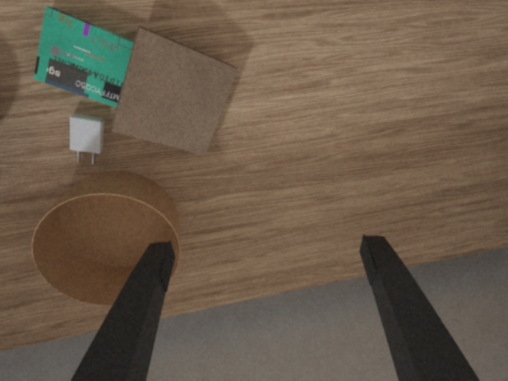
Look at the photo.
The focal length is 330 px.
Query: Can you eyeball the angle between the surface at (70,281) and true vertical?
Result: ~1°
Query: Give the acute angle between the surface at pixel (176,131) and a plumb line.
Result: ~79°
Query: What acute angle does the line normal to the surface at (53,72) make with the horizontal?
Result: ~90°
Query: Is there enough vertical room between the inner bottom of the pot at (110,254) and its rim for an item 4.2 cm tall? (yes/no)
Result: yes
